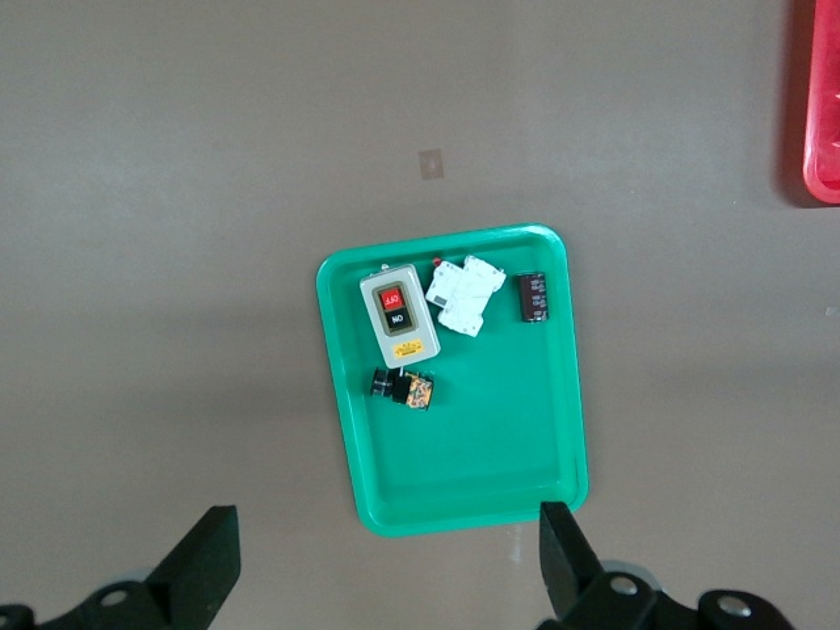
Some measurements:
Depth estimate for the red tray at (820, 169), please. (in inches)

21 inches.

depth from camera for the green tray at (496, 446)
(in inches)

23 inches.

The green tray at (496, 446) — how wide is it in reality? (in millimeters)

261 millimeters.

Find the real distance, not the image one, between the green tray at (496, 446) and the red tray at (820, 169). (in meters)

0.45 meters.

